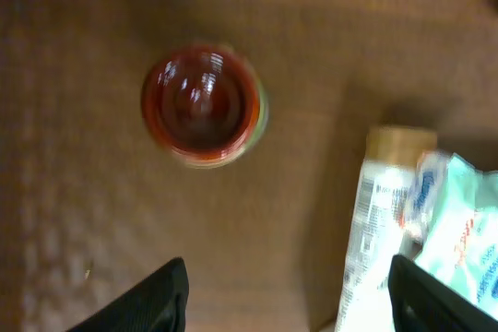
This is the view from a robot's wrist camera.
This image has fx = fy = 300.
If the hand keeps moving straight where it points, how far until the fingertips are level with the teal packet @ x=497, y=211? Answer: ~7 centimeters
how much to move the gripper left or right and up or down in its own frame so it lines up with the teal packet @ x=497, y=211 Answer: 12 centimeters right, then 3 centimeters down
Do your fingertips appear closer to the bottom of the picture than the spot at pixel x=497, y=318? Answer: no
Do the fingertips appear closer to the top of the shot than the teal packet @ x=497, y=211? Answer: no
